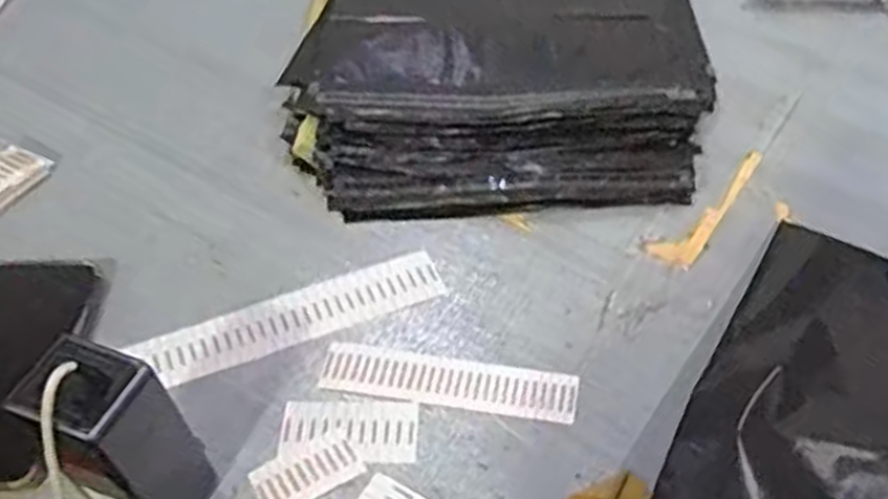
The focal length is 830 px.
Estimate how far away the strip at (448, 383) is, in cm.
56.3
